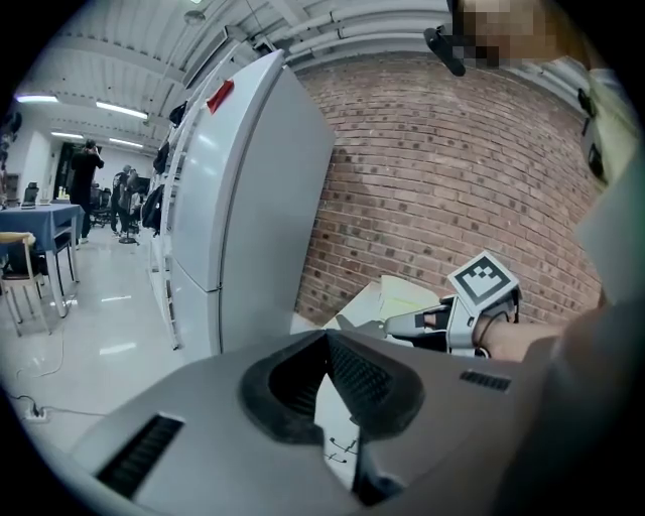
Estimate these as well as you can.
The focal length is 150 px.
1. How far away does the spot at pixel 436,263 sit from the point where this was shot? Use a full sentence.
The image puts the spot at pixel 436,263 at a depth of 63.0 cm.
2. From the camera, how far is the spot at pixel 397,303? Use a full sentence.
The spot at pixel 397,303 sits 36.3 cm from the camera.
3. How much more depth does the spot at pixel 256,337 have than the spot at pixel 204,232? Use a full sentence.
The front-to-back separation from the spot at pixel 204,232 back to the spot at pixel 256,337 is 27.2 cm.
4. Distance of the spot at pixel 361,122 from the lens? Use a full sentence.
The spot at pixel 361,122 sits 74.8 cm from the camera.
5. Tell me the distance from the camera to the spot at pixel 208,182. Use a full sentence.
Looking through the camera, the spot at pixel 208,182 is about 37.0 cm away.
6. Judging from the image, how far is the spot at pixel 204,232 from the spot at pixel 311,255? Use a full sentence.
Measured in 3D, the distance from the spot at pixel 204,232 to the spot at pixel 311,255 is 62.0 cm.
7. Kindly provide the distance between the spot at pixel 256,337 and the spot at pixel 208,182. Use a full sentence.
In the real scene, the spot at pixel 256,337 and the spot at pixel 208,182 are separated by 67.8 cm, point to point.
